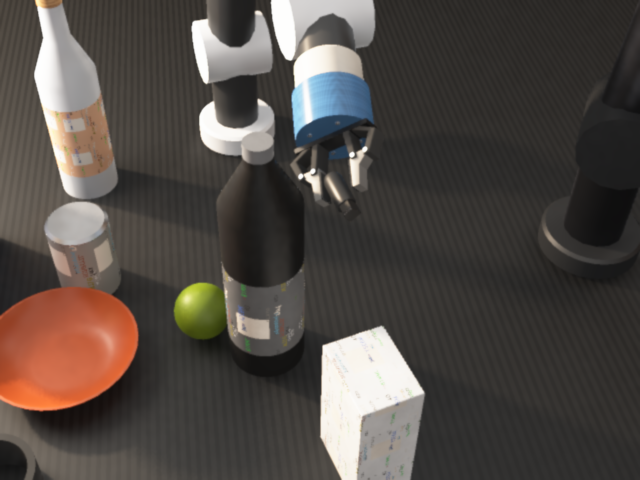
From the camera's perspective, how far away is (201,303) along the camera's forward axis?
99.0 cm

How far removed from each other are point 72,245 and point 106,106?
428 millimetres

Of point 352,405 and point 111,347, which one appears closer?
point 352,405

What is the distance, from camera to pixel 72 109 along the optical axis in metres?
1.099

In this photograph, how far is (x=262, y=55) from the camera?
1182 millimetres

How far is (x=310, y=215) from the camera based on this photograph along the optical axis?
3.900 feet

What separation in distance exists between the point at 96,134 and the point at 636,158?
0.678m

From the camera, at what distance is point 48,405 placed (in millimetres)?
944

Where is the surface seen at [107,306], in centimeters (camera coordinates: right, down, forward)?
(-25.6, 8.0, 103.6)

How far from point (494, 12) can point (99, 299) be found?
93.3cm

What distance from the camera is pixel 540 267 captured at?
1.124m

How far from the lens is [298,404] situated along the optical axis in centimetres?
96.9

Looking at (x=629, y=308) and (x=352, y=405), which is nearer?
(x=352, y=405)

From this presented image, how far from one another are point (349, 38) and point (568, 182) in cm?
48.1

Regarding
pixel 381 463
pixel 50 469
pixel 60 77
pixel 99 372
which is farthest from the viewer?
pixel 60 77

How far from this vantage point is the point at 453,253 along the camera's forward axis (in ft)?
3.741

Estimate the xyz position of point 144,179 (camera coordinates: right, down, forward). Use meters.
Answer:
(-0.252, -0.087, 1.237)
